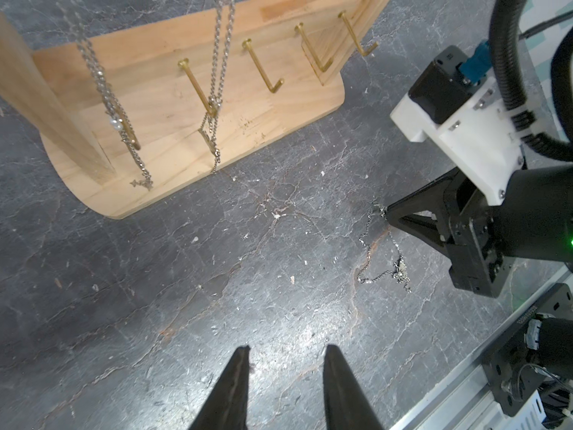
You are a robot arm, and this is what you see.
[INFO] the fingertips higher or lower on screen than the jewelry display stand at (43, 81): lower
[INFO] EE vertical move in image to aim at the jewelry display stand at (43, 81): up
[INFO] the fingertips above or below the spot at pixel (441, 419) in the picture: above
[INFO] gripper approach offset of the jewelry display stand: 1.9 inches
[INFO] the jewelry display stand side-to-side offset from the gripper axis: left by 3.7 inches
